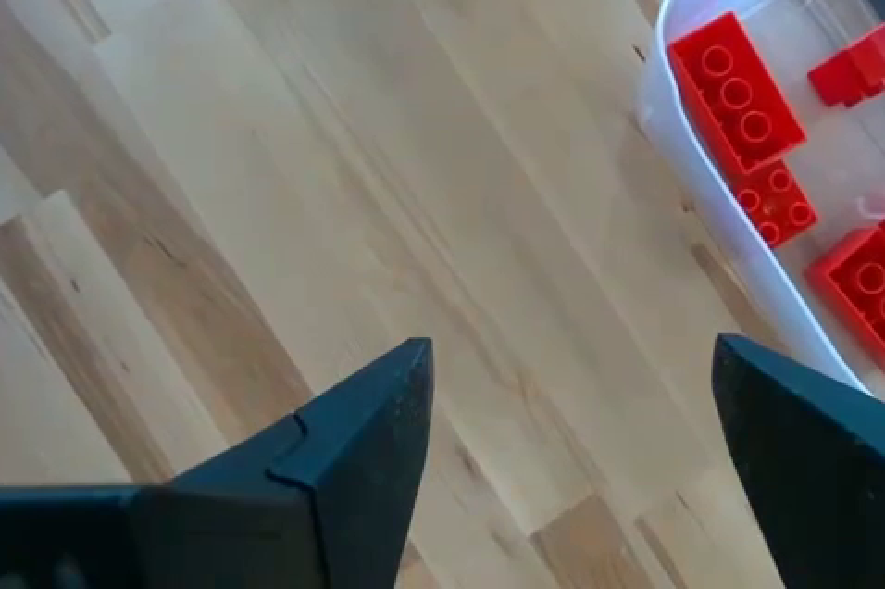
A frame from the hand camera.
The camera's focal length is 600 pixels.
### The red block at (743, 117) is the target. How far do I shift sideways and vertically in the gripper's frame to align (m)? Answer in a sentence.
To line the gripper up with the red block at (743, 117) in its own frame, it should move 0.082m to the right and 0.023m up.

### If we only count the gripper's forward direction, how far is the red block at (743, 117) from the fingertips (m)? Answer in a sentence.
The gripper's remaining advance to be level with the red block at (743, 117) is 0.161m.

